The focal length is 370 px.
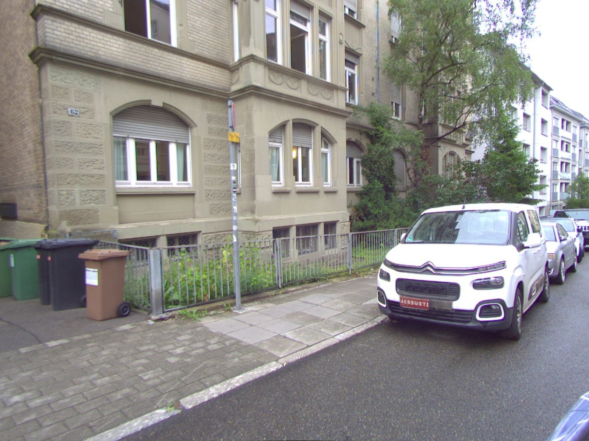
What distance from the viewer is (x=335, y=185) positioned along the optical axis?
12143 millimetres

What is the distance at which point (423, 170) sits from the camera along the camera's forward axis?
52.0 ft

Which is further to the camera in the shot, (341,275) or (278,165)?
(278,165)

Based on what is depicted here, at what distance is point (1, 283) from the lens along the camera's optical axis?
22.5ft

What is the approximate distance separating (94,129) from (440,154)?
16.2 meters

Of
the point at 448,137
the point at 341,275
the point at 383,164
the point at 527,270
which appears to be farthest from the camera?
the point at 448,137

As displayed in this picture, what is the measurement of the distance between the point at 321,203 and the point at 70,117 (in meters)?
7.03

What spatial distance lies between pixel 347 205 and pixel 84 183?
813 cm

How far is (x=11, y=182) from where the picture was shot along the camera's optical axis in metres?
9.74

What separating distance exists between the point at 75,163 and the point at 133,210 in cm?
154

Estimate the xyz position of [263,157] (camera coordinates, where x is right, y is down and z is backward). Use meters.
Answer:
(-0.84, -1.62, -9.81)

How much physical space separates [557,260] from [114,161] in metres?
10.2

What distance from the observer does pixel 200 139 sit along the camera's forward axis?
949 centimetres

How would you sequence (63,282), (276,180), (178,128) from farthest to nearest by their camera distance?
(276,180), (178,128), (63,282)

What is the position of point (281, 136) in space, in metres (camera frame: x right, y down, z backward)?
(-0.38, -2.34, -10.57)

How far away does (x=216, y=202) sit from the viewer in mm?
9956

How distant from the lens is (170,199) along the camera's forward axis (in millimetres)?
9065

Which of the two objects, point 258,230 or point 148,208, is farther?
point 258,230

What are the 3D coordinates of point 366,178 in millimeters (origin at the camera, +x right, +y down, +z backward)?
(3115, -1747, -15814)

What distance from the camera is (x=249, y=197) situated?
9.88m

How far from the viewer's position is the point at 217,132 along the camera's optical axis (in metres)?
9.90

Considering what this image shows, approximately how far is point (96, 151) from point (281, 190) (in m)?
4.62

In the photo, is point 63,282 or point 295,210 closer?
point 63,282
